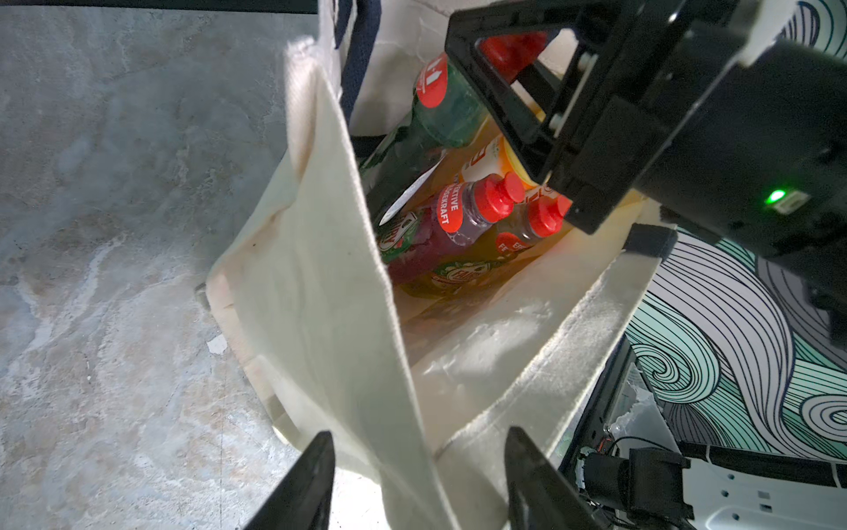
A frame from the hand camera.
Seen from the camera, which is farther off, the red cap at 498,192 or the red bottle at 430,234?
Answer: red bottle
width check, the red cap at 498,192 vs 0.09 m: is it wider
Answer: No
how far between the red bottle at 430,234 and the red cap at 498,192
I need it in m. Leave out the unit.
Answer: 0.068
